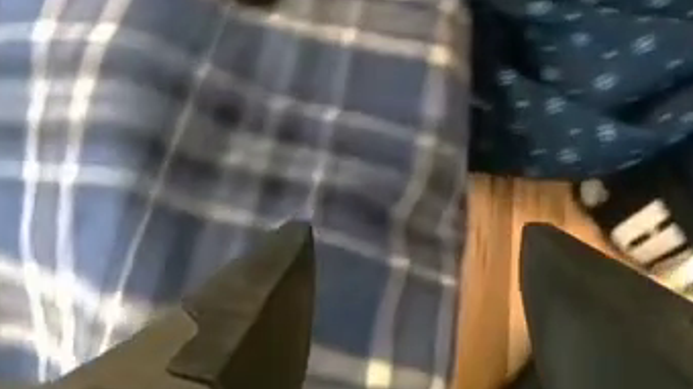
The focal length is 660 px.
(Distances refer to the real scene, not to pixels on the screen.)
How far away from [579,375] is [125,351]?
55 millimetres

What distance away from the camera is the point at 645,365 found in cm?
6.9

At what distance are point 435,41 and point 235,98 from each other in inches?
2.38

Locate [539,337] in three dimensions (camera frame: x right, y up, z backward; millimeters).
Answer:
(28, -20, -96)

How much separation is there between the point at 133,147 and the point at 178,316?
10.1 cm

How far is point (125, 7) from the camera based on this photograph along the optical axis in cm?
17.1

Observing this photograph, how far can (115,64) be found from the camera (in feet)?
0.546

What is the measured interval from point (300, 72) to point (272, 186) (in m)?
0.035

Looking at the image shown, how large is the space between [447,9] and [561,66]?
1.53 inches

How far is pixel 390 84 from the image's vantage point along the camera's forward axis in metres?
0.188

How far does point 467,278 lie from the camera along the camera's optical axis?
0.224 m

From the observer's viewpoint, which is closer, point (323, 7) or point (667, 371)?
point (667, 371)

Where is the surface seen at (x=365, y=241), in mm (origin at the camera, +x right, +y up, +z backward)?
(5, -12, -177)

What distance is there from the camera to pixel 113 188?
0.532 ft

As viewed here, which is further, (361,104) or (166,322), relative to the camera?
(361,104)

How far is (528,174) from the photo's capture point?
0.683 feet

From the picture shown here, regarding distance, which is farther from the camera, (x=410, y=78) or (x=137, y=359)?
(x=410, y=78)

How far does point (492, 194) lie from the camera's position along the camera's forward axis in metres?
0.229

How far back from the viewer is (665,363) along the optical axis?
6.5 centimetres

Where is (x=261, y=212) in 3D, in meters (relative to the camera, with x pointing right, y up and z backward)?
(-0.022, -0.005, -0.178)

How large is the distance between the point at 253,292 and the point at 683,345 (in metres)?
0.046
